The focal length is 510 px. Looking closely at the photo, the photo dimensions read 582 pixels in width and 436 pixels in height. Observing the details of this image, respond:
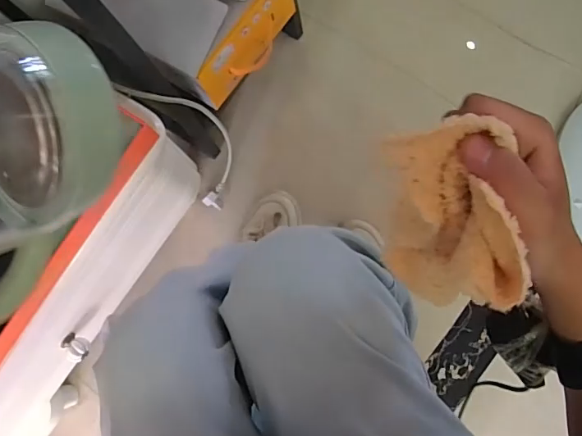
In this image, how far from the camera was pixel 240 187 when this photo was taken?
863 mm

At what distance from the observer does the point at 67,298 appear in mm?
542

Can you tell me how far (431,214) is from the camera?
0.796ft

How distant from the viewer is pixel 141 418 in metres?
0.298

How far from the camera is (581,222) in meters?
0.791

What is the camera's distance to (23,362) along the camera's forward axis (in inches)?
20.94

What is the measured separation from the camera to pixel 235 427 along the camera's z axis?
0.331 meters

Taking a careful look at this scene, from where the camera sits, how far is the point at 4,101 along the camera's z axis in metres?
0.290

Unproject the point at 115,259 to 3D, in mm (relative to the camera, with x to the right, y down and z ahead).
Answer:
(-220, 51, 608)

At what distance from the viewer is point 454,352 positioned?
31.24 inches
